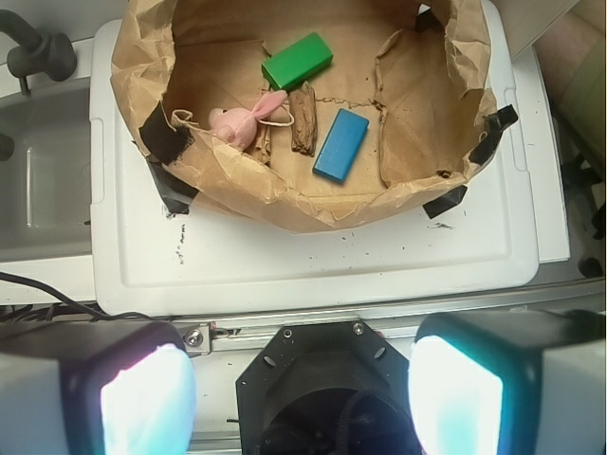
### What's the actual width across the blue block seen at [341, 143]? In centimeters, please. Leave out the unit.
3.0

